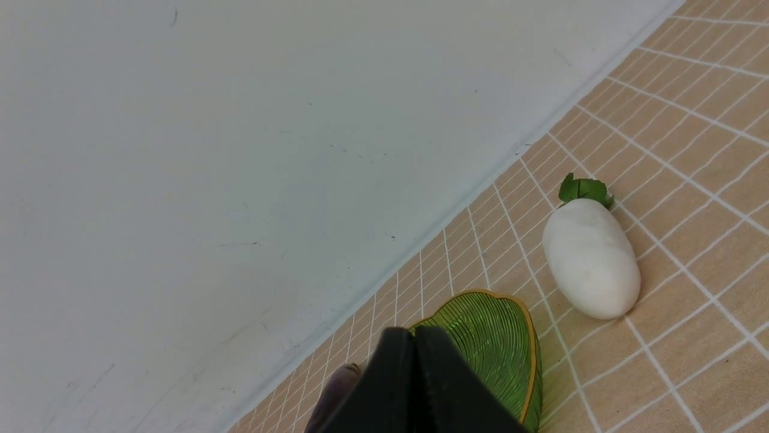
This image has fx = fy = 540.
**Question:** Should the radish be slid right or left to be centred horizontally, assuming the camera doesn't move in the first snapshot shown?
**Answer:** left

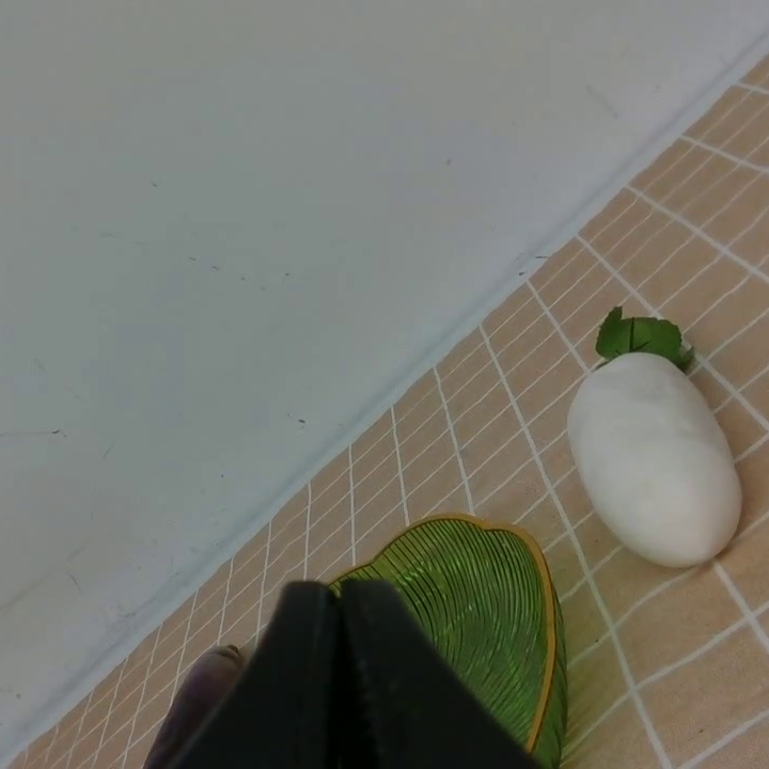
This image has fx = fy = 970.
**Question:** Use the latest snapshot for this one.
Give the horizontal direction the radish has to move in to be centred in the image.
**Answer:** left

